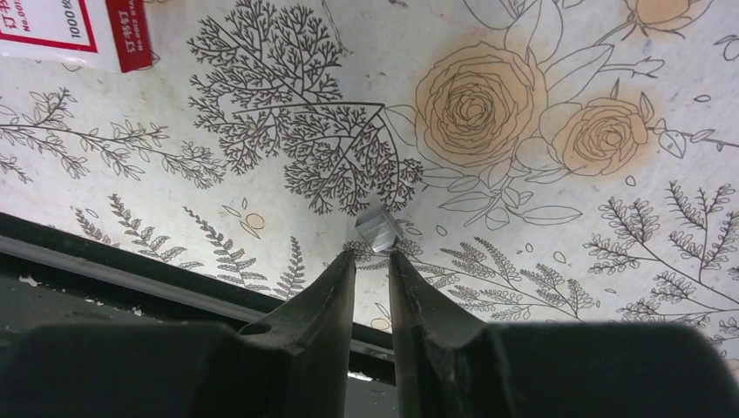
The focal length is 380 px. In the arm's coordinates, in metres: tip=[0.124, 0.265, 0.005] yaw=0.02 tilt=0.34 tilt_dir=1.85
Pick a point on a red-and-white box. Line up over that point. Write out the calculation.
Red-and-white box: pixel (80, 32)
Going straight down, the gripper lands at: (371, 255)
Error right in the picture ~ -0.074 m
Error up in the picture ~ 0.084 m
Picture right, in the arm's axes = (cos(yaw), sin(yaw)) = (cos(0.02), sin(0.02)) = (1.000, 0.020)
Picture up, in the arm's axes = (-sin(yaw), cos(yaw)) = (-0.020, 1.000)
Move = error right * picture right + error up * picture up = -0.074 * (1.000, 0.020) + 0.084 * (-0.020, 1.000) = (-0.076, 0.083) m
Target = tip + move = (0.124, 0.265) + (-0.076, 0.083) = (0.048, 0.348) m
Length of the move = sqrt((-0.076)**2 + 0.083**2) = 0.113 m
Lined up before moving (within 0.02 m)? 0.113 >= 0.02, so no
